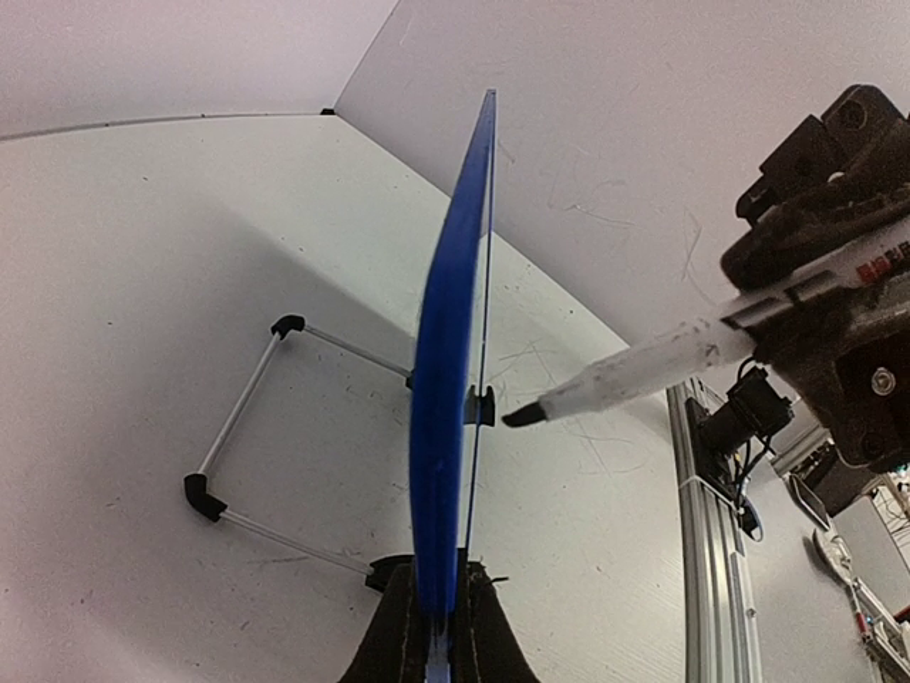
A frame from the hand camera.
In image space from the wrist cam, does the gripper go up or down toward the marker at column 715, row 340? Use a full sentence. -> To be aimed dead at the marker at column 715, row 340, I should move in my camera view up.
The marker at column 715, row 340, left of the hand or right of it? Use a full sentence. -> From the hand's current position, the marker at column 715, row 340 is to the right.
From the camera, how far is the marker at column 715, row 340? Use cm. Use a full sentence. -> Measured from the camera, the marker at column 715, row 340 is 6.7 centimetres away.
